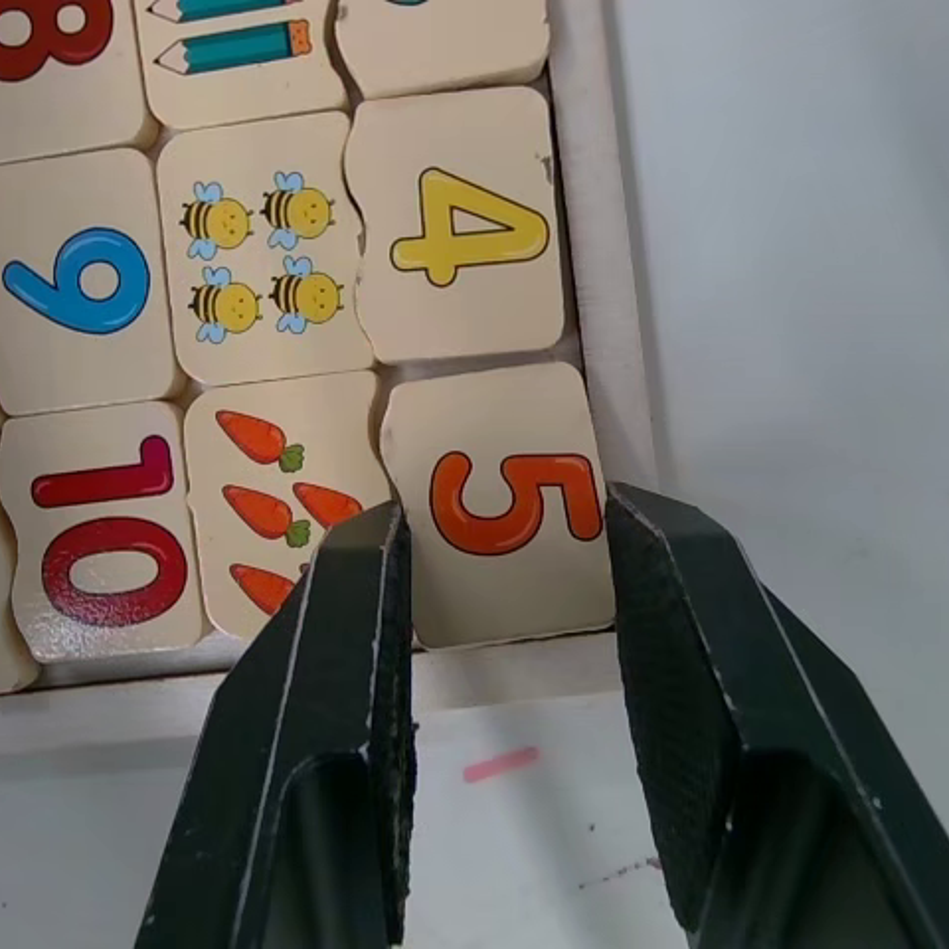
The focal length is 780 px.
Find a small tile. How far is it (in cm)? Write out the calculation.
Location: (489, 453)
Edges: (478, 374), (519, 638)
Span in the image = sqrt((519 - 478)^2 + (638 - 374)^2) = 267 px
True span: about 3.5 cm
Distance from the camera = focal length * true span / span in the image = 780 * 3.5 / 267 = 10.2 cm
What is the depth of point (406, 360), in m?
0.11
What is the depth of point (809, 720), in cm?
6.1
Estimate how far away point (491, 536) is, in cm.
10.0
